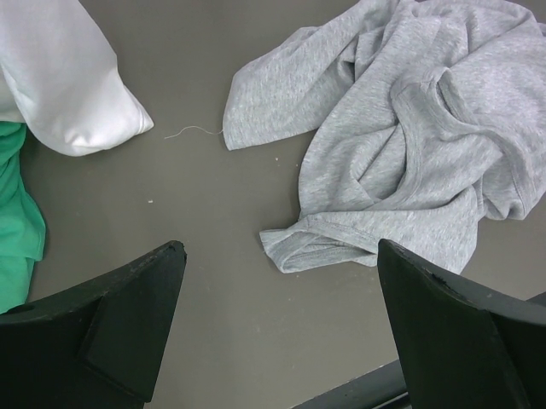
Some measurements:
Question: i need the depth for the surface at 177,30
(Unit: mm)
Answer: Approximately 350 millimetres.

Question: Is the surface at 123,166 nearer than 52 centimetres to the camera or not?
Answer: Yep.

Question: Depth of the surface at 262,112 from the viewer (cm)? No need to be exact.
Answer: Approximately 32 centimetres.

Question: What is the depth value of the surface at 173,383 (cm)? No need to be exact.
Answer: Approximately 30 centimetres.

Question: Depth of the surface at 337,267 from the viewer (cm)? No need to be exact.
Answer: Approximately 33 centimetres.

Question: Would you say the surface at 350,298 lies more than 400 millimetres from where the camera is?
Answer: Nope.

